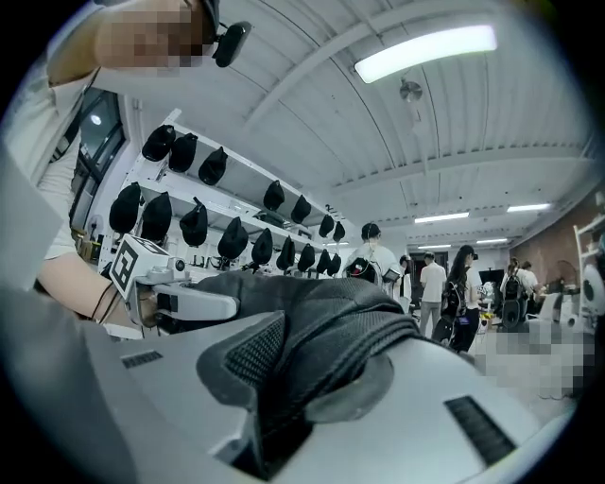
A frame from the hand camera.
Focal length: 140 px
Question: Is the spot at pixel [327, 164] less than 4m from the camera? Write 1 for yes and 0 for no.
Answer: 1

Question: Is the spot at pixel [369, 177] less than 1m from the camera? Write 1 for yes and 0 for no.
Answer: 0

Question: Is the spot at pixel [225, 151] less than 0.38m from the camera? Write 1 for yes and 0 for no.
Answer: 0

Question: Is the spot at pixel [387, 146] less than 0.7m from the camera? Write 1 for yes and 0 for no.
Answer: 0

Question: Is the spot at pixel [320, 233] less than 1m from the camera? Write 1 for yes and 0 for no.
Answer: 0

